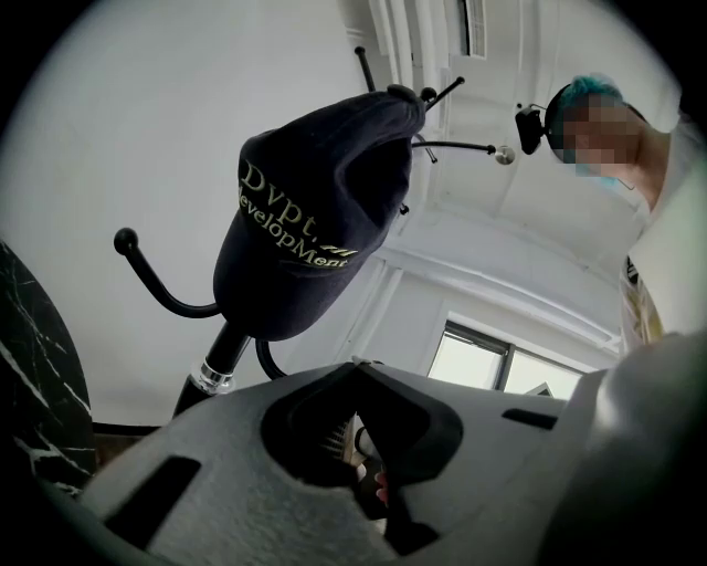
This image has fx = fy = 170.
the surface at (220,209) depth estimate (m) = 0.53
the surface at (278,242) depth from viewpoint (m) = 0.09
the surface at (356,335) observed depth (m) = 1.46
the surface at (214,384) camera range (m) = 0.12
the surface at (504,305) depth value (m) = 1.45
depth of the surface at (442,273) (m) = 1.41
